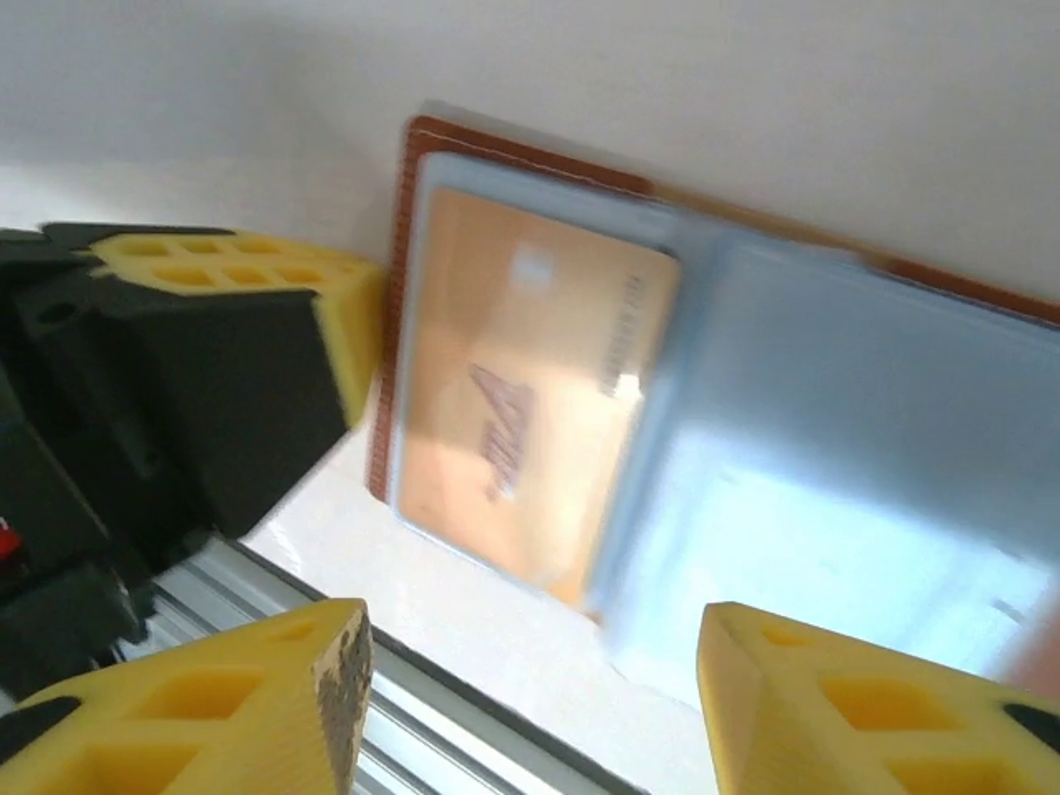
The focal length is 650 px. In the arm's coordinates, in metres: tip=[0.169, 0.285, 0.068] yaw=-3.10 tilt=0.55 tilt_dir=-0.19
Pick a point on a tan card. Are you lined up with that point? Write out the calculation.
Tan card: pixel (530, 398)
Spot straight below the gripper: (663, 488)
Gap right in the image ≈ -0.030 m
Gap up in the image ≈ 0.014 m
Image right, in the arm's axes = (cos(yaw), sin(yaw)) = (cos(-3.10), sin(-3.10)) = (-0.999, -0.042)
Image up, in the arm's axes = (-sin(yaw), cos(yaw)) = (0.042, -0.999)
Move = gap right * image right + gap up * image up = -0.030 * (-0.999, -0.042) + 0.014 * (0.042, -0.999) = (0.031, -0.013) m
Goal = tip + move = (0.169, 0.285) + (0.031, -0.013) = (0.200, 0.272) m
Length of the move = sqrt(0.031^2 + (-0.013)^2) = 0.034 m
Lined up (within 0.02 m)? 0.034 >= 0.02, so no
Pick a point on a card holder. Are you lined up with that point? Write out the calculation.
Card holder: pixel (843, 449)
Spot straight below the gripper: (663, 488)
Gap right in the image ≈ 0.033 m
Gap up in the image ≈ 0.017 m
Image right, in the arm's axes = (cos(yaw), sin(yaw)) = (cos(-3.10), sin(-3.10)) = (-0.999, -0.042)
Image up, in the arm's axes = (-sin(yaw), cos(yaw)) = (0.042, -0.999)
Move = gap right * image right + gap up * image up = 0.033 * (-0.999, -0.042) + 0.017 * (0.042, -0.999) = (-0.032, -0.018) m
Goal = tip + move = (0.169, 0.285) + (-0.032, -0.018) = (0.137, 0.267) m
Length of the move = sqrt((-0.032)^2 + (-0.018)^2) = 0.037 m
Lined up (within 0.02 m)? 0.037 >= 0.02, so no
